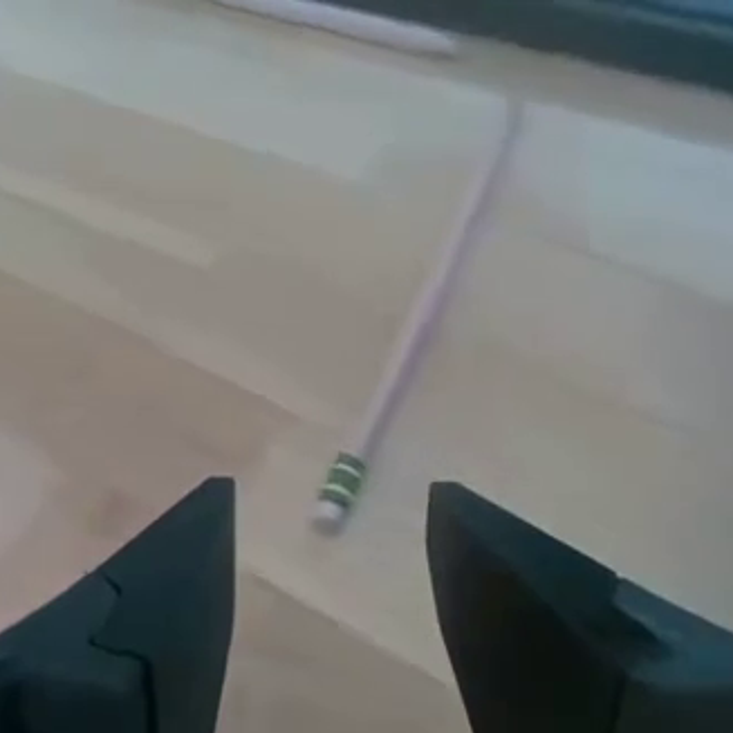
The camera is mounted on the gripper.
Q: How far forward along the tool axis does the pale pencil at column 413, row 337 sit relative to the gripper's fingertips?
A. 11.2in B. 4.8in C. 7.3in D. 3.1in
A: B
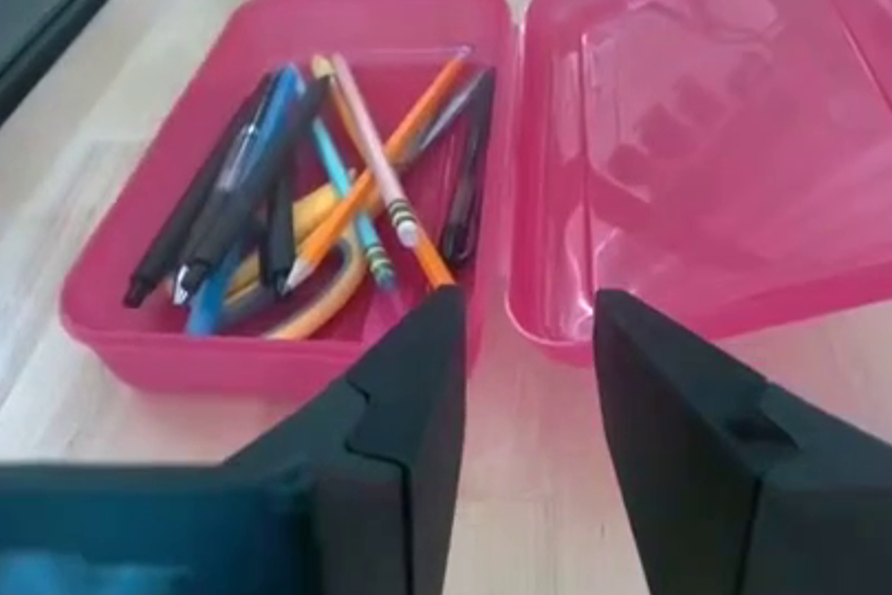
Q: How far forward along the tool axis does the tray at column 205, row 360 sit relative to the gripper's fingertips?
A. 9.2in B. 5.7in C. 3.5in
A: C
